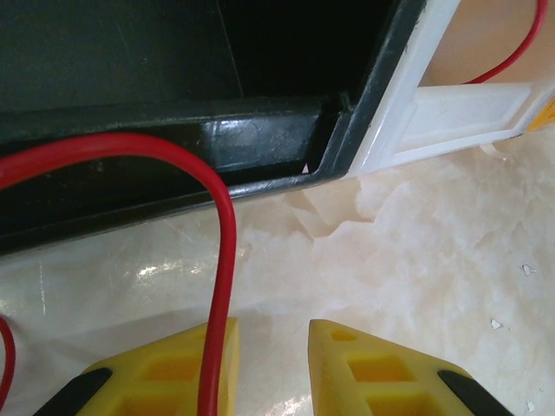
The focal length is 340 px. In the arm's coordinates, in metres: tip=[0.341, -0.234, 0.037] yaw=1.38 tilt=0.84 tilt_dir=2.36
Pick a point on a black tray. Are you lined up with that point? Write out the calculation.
Black tray: pixel (174, 130)
Going straight down, the gripper lands at: (238, 326)
Offset right in the image ≈ -0.036 m
Offset up in the image ≈ 0.044 m
Image right, in the arm's axes = (cos(yaw), sin(yaw)) = (cos(1.38), sin(1.38)) = (0.190, 0.982)
Image up, in the arm's axes = (-sin(yaw), cos(yaw)) = (-0.982, 0.190)
Move = offset right * image right + offset up * image up = -0.036 * (0.190, 0.982) + 0.044 * (-0.982, 0.190) = (-0.050, -0.027) m
New position = tip + move = (0.341, -0.234) + (-0.050, -0.027) = (0.291, -0.261) m
Distance to move = sqrt((-0.050)^2 + (-0.027)^2) = 0.057 m
Lined up (within 0.02 m)? 0.057 >= 0.02, so no
